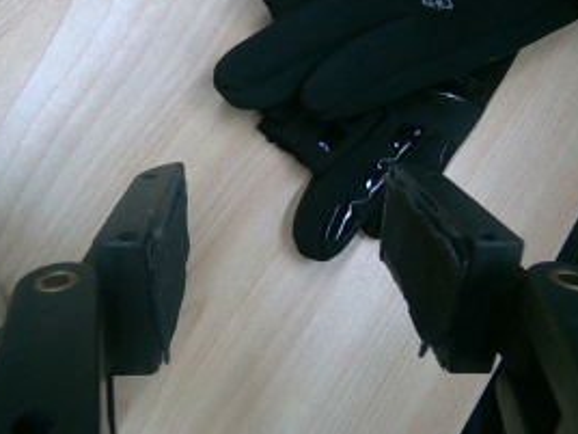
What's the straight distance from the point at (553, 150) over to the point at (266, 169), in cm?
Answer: Approx. 14.4 centimeters.
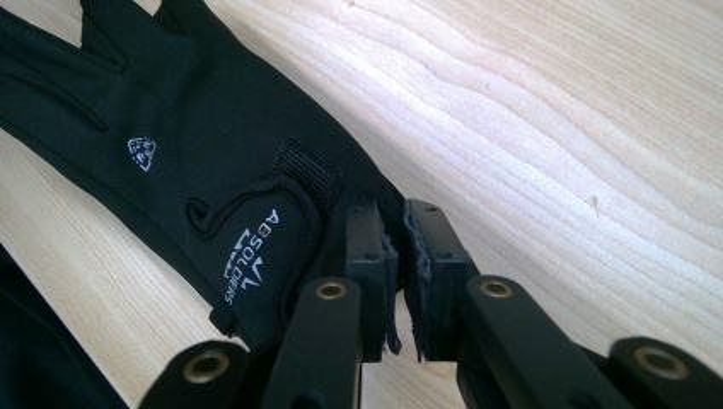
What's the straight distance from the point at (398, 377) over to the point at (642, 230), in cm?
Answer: Approx. 12.8 centimeters.
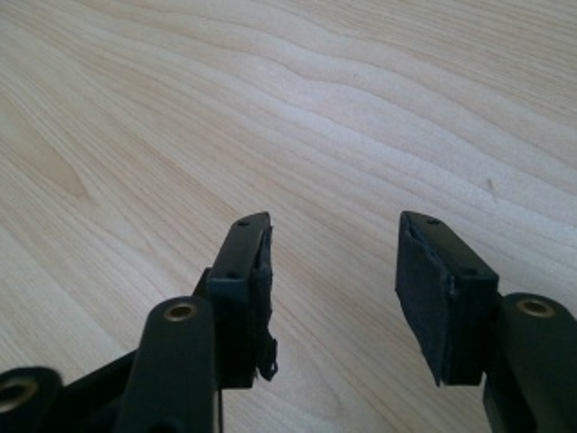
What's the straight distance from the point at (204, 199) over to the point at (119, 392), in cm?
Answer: Approx. 11.9 centimeters.
